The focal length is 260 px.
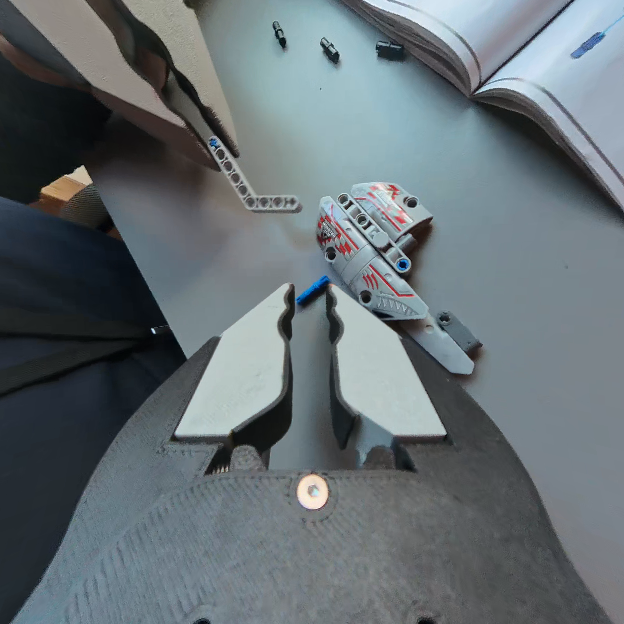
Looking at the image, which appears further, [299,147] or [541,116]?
[299,147]

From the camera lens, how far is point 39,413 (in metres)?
0.16

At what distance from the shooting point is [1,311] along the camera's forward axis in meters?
0.17

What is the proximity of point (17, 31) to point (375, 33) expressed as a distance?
0.18m

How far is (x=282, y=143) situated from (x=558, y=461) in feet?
0.74

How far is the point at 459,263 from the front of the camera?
13.1 cm

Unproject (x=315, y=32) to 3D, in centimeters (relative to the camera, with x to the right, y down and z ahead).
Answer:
(0.2, -18.3, 17.1)

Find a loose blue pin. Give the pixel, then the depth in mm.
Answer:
(312, 290), 154 mm

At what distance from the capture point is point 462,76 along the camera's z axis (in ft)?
0.42

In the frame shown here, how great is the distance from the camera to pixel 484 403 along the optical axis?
4.85 inches

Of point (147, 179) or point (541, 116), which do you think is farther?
point (147, 179)

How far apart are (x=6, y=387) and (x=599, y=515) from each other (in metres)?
0.30

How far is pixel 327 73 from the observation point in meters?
0.17

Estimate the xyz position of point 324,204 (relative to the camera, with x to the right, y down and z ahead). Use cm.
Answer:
(0.7, -5.9, 14.4)

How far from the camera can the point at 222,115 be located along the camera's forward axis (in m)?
0.14

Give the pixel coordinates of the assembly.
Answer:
(368, 243)

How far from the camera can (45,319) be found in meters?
0.19

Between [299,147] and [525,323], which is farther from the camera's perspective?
[299,147]

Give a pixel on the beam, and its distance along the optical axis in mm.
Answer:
(251,192), 143 mm

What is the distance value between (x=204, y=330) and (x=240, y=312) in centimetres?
3.4
